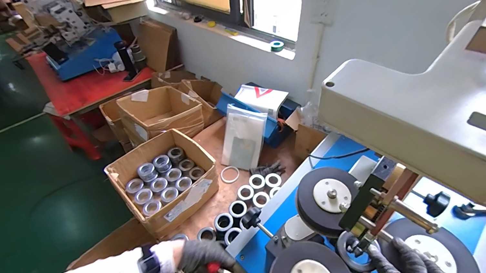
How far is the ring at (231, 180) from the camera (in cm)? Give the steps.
Edges: (220, 174), (239, 174)
Real size ≈ 9.2 cm
Size in the image = 239 − 220 = 19 px
Focal length ≈ 220 px
Distance = focal length × real size ÷ size in the image = 220 × 9.2 ÷ 19 = 106.5 cm
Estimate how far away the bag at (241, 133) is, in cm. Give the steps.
Edges: (247, 110), (238, 168)
Real size ≈ 27.5 cm
Size in the image = √((247 − 238)² + (168 − 110)²) = 59 px
Distance = focal length × real size ÷ size in the image = 220 × 27.5 ÷ 59 = 102.5 cm
